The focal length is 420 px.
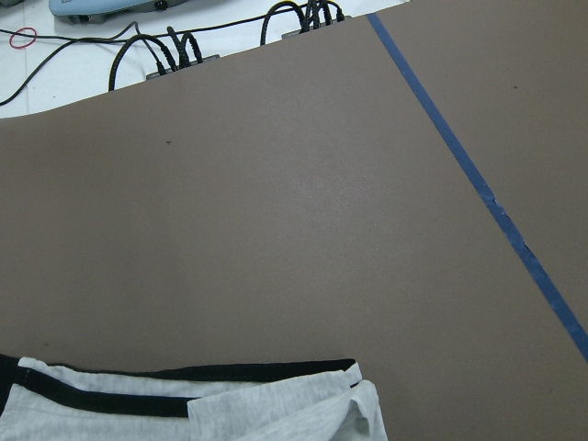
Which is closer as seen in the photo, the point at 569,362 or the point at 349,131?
the point at 569,362

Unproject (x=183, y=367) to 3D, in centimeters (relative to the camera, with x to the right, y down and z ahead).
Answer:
(-7.2, 9.5, 27.2)

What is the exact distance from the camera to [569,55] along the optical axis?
0.369 metres

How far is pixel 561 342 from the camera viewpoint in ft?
0.858

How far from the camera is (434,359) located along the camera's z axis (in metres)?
0.263

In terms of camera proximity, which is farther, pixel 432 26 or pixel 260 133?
pixel 432 26

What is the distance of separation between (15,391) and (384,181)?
0.950 feet

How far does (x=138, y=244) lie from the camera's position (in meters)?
0.315

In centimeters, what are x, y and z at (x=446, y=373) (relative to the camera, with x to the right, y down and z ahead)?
(9.2, 9.4, 25.9)

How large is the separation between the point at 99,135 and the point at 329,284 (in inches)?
9.36

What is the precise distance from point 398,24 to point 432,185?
179mm

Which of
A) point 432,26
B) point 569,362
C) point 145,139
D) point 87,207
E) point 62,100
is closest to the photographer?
point 569,362

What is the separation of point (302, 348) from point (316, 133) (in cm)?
17.3

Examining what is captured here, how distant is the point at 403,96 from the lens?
0.362 meters

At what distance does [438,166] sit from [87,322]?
0.278 meters

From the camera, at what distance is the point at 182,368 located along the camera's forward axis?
27.2 cm

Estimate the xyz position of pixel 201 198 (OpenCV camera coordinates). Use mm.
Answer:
(-73, -16, 330)

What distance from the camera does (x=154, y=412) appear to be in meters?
0.259

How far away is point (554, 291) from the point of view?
0.276 meters

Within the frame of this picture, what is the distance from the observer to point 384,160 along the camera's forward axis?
334 millimetres

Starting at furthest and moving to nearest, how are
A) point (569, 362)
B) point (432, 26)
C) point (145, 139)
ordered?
point (432, 26) > point (145, 139) > point (569, 362)

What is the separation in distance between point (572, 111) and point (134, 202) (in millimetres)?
358
